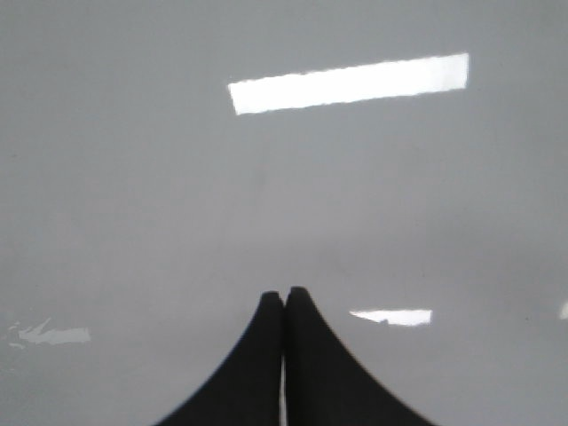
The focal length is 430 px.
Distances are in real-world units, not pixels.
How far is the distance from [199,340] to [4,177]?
8.83 inches

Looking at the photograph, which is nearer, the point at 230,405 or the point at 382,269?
the point at 230,405

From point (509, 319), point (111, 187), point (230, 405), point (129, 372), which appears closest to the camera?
point (230, 405)

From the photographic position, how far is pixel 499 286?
32.6 cm

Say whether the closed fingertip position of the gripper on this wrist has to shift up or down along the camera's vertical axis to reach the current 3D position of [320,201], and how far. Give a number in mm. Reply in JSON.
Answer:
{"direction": "up", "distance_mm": 34}

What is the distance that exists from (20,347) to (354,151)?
0.316 meters

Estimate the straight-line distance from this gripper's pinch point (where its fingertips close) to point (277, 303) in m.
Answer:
0.014

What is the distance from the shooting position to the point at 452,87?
357mm

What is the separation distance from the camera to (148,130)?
1.238ft

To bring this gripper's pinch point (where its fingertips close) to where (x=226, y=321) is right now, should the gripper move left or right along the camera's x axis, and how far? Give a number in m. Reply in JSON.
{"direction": "left", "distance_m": 0.049}

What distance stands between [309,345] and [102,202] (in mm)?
329

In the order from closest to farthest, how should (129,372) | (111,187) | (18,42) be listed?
(129,372) → (111,187) → (18,42)

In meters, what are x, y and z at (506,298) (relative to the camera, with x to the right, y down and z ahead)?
(0.162, 0.070, 0.324)

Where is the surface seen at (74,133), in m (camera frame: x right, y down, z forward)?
(-0.186, -0.061, 0.384)

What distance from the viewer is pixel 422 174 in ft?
1.138

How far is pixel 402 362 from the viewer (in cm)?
32.5

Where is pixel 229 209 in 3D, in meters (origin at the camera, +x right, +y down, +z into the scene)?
(-0.048, 0.004, 0.359)

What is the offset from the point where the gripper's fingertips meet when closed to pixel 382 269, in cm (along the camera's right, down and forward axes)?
(7.3, 1.9, 22.1)

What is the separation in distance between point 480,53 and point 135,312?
1.153ft

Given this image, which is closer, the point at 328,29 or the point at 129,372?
the point at 129,372

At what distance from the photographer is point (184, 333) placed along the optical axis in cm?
34.6

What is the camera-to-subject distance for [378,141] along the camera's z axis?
0.355 meters

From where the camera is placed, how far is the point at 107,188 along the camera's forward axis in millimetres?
372

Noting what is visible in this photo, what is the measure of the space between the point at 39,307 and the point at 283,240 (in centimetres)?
20.9

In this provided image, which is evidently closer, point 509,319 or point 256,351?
point 256,351

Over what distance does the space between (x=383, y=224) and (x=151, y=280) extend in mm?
193

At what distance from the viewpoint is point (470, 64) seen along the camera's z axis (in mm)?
359
